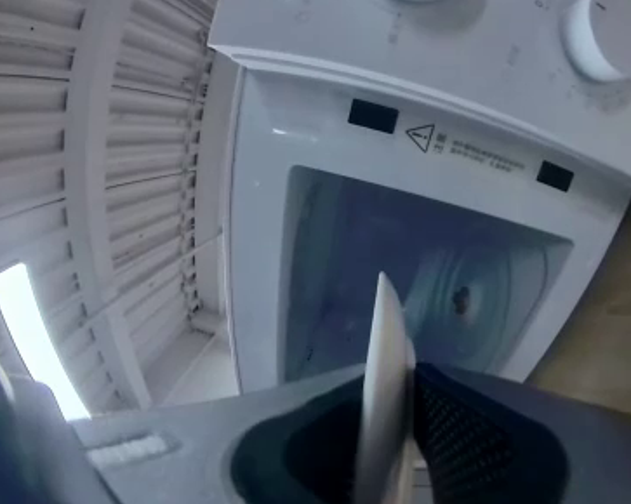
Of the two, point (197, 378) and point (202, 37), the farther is point (197, 378).
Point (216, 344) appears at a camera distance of 3.45 m.
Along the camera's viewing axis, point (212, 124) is 2.75 m out.
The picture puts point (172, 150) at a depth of 2.53 m.
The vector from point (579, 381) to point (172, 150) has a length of 3.09 m.
